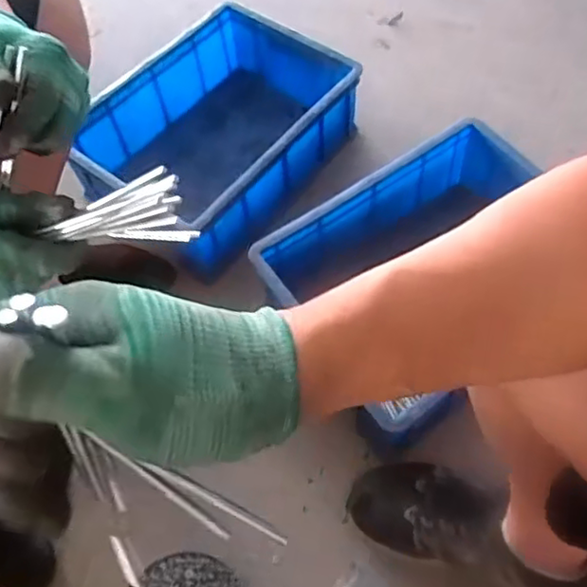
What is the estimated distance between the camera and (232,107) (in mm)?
1150

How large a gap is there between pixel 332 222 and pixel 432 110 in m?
0.441

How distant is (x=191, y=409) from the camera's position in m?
0.233

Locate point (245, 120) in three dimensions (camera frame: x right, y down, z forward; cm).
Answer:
(-8.7, -31.6, 113.7)

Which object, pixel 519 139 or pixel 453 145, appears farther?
pixel 519 139

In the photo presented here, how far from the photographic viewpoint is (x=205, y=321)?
25.0 centimetres

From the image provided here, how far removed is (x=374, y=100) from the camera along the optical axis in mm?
1176

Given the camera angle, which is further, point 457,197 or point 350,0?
point 350,0

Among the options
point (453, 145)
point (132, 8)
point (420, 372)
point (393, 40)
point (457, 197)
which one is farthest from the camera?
point (132, 8)

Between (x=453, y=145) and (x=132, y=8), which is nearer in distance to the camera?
(x=453, y=145)

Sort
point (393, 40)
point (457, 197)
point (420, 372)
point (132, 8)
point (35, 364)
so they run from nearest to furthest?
point (35, 364)
point (420, 372)
point (457, 197)
point (393, 40)
point (132, 8)

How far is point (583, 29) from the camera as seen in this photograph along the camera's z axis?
1.144 meters

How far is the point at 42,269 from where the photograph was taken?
18.06 inches

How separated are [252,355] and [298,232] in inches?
23.83

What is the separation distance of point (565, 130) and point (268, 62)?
0.556 meters

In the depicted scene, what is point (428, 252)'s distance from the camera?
29.3 cm

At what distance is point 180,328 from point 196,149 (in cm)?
89.0

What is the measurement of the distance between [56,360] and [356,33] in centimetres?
120.8

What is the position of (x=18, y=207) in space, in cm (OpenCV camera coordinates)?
(-19.2, -6.3, 46.2)

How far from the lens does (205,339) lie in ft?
0.802

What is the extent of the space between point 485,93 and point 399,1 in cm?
32.0

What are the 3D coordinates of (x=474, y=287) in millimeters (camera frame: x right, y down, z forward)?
(86, -3, 295)

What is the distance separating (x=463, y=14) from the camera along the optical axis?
4.038 feet
